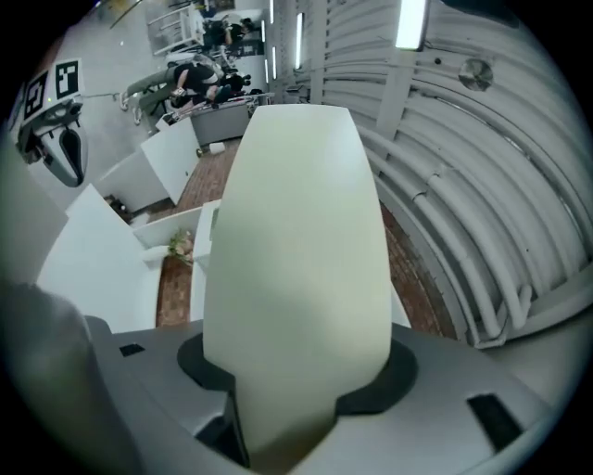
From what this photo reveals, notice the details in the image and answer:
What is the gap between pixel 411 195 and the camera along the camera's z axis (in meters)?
0.797

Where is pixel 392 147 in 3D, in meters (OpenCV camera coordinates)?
(0.736, -0.691, 0.845)

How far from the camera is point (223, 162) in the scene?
150.1 centimetres

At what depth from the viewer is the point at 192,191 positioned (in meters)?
1.164

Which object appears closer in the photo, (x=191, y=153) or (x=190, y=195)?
(x=190, y=195)

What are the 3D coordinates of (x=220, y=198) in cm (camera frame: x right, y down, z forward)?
(-65.5, -33.4, 110.0)

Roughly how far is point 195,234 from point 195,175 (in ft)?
3.644

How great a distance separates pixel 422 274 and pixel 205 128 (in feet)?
10.514

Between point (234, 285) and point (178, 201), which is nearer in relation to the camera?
point (234, 285)

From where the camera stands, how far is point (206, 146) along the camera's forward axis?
74.97 inches

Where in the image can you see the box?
[172, 165]

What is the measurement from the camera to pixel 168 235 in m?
0.636

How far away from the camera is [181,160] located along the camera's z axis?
112.8 centimetres

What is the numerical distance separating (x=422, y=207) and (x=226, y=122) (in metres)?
2.732

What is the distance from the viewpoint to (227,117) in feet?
5.467

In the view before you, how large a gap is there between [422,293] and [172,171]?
88.49 inches

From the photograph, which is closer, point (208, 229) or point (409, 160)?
point (208, 229)

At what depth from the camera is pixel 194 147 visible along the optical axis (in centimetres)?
141.1
